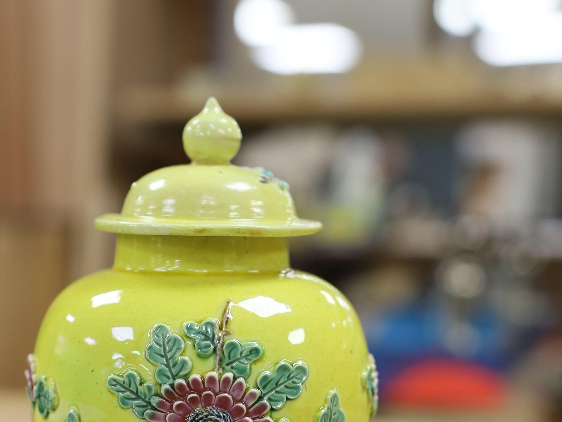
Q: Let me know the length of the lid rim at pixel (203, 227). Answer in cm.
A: 8.0cm
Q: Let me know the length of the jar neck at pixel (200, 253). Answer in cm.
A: 6.4cm
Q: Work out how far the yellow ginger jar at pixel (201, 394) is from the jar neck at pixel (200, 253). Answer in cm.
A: 5.5cm
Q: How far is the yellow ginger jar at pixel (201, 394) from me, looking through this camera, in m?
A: 0.510m
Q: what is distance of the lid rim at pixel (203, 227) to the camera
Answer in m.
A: 0.518m
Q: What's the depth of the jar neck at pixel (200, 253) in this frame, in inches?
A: 20.9in
